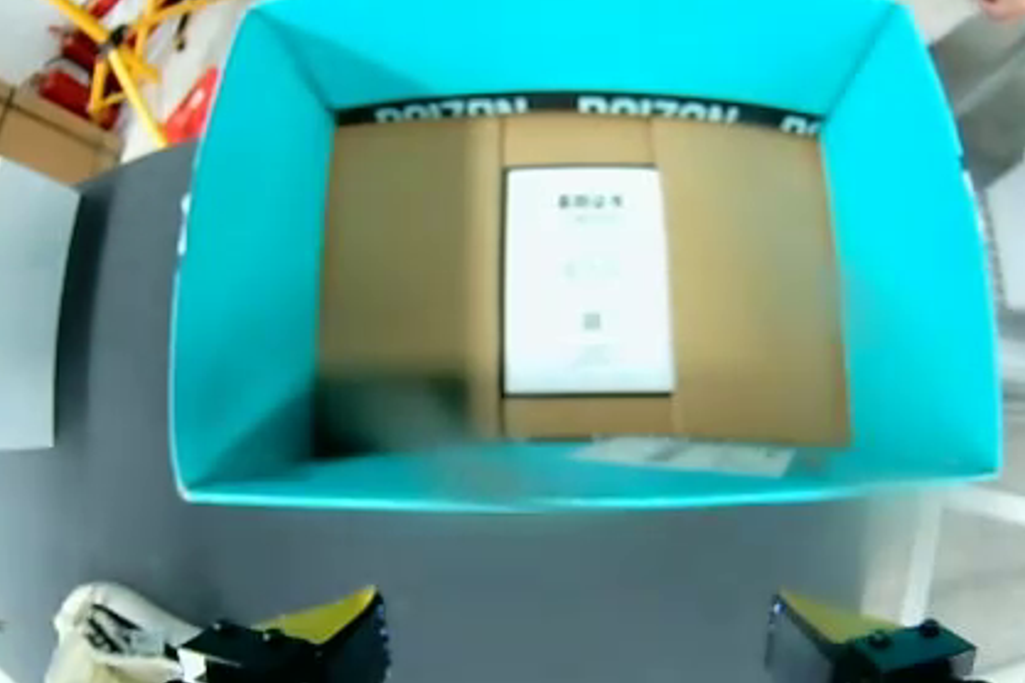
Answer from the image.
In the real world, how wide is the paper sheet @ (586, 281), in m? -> Probably around 0.112 m.
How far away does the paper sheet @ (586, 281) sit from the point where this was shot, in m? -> It's roughly 0.345 m from the lens.
